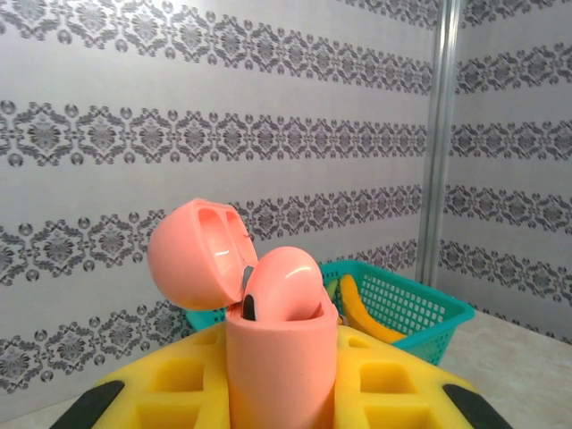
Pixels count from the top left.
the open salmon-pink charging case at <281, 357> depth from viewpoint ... 2.3 inches.
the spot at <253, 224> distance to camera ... 22.7 inches.
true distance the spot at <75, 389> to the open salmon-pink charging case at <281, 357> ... 20.6 inches.
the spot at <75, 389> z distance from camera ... 18.0 inches.
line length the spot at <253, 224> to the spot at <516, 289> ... 22.2 inches.
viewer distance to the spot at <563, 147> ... 24.7 inches.
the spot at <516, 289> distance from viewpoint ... 28.2 inches.
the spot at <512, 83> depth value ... 26.7 inches.
